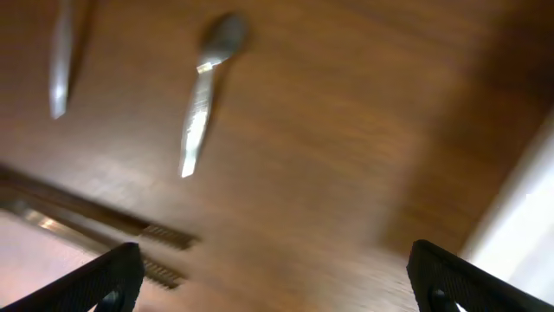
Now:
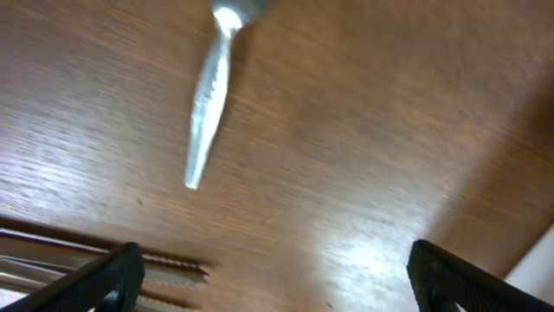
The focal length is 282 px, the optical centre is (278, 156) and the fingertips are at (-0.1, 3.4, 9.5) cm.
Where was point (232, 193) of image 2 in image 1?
[215, 183]
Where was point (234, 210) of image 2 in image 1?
[216, 196]
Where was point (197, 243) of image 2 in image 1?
[189, 219]
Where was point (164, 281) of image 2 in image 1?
[162, 250]
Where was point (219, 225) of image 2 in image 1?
[207, 207]
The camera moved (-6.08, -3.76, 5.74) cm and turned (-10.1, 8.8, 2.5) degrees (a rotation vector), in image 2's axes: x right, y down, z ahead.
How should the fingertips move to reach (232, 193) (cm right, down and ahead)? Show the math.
Same point in image 1: (215, 183)
Lens distortion: small
Corrected for the turn = (215, 183) rotated by (10.1, -8.8, -2.5) degrees = (168, 137)
Parallax in x = 168 − 232 = -64 px
Pixels from centre = 168 − 278 = -110 px
Depth = (focal length × move right − pixels from centre × move ahead) / parallax = (282 × (-6.08) − (-110) × 5.74) / (-64) = (-1714.56 − (-631.4)) / (-64) = -1083.16 / (-64) = 16.9 cm
Right of the camera = (x − centre x) × depth / focal length = (232 − 278) × 16.9 / 282 = -2.8 cm
Down from the camera = (y − centre y) × depth / focal length = (193 − 156) × 16.9 / 282 = 2.2 cm
From the fingertips = (right, down, depth) − fingertips = (-2.8, 2.2, 16.9) − (-0.1, 3.4, 9.5) = (-2.7, -1.2, 7.4) cm
Between the fingers? no
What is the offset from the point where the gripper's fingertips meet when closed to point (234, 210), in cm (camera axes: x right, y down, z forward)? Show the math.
Same point in image 1: (216, 196)
Lens distortion: small
Corrected for the turn = (216, 196) rotated by (10.1, -8.8, -2.5) degrees = (170, 150)
Parallax in x = 170 − 234 = -64 px
Pixels from centre = 170 − 278 = -108 px
Depth = (focal length × move right − pixels from centre × move ahead) / parallax = (282 × (-6.08) − (-108) × 5.74) / (-64) = (-1714.56 − (-619.92)) / (-64) = -1094.64 / (-64) = 17.1 cm
Right of the camera = (x − centre x) × depth / focal length = (234 − 278) × 17.1 / 282 = -2.7 cm
Down from the camera = (y − centre y) × depth / focal length = (210 − 156) × 17.1 / 282 = 3.3 cm
From the fingertips = (right, down, depth) − fingertips = (-2.7, 3.3, 17.1) − (-0.1, 3.4, 9.5) = (-2.6, -0.1, 7.6) cm
Between the fingers? no
